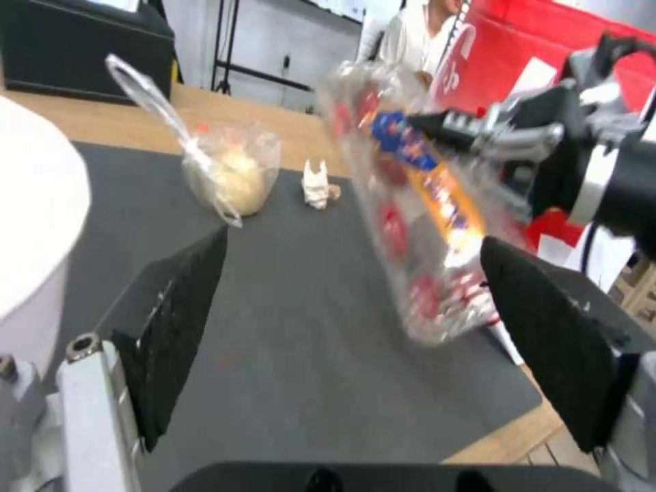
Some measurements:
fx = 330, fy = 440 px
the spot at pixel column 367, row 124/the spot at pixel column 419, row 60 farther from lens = the spot at pixel column 419, row 60
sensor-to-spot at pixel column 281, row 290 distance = 36 cm
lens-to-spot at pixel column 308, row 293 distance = 37 cm
